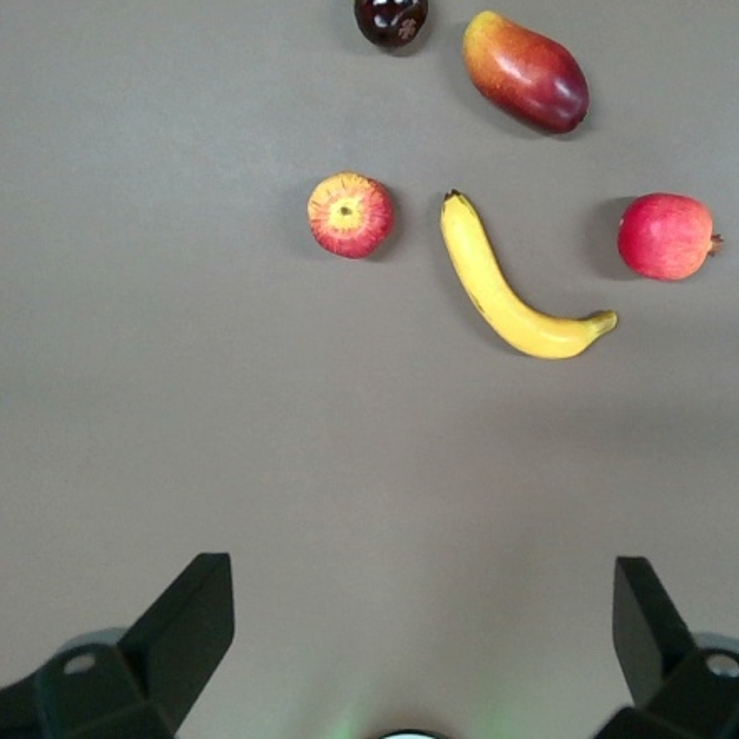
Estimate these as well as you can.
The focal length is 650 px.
Prompt: From the camera's view, which of the two is not the leftmost: the red apple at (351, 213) or the banana?
Response: the banana

Prompt: Which side of the image centre has room free of the banana, right or left?
Response: left

Prompt: If a printer prints this photo starting from its bottom edge, which of the red apple or the banana gets printed first?
Response: the banana

